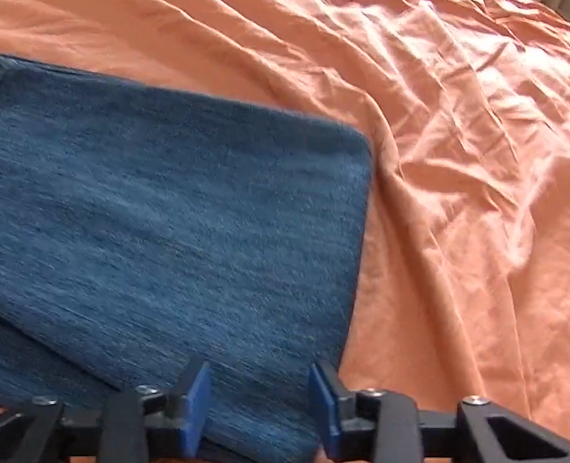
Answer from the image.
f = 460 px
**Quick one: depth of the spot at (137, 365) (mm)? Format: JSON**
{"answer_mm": 186}

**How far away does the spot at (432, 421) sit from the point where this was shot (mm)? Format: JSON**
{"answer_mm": 89}

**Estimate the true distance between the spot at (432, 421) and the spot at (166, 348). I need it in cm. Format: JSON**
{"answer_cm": 13.6}

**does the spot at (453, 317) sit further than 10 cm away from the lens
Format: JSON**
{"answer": true}

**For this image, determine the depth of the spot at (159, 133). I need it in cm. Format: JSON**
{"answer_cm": 30.0}

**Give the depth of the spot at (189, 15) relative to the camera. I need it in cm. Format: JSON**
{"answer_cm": 42.9}

